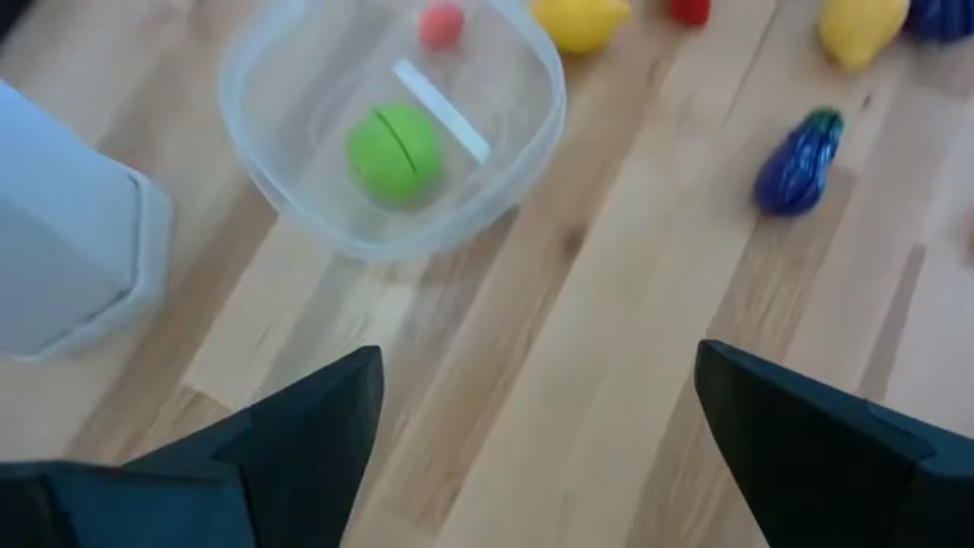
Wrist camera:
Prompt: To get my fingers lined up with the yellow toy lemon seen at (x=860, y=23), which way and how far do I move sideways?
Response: 20.9 cm right

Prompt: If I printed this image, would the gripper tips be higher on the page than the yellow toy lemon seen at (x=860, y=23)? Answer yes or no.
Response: no

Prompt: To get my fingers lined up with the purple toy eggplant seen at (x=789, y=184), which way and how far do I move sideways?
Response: 15.6 cm right

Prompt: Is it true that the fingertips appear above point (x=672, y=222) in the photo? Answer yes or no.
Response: no

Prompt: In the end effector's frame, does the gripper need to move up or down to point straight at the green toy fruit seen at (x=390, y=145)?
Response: up

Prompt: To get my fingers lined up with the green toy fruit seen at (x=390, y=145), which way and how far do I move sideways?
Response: 6.5 cm left

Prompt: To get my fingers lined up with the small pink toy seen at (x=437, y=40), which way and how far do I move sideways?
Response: 4.5 cm left

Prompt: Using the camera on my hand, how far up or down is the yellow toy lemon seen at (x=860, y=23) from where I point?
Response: 9.9 cm up

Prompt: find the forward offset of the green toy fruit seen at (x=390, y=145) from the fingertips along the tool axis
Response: 17.5 cm

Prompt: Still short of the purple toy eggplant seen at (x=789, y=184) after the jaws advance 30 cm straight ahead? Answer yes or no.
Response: no

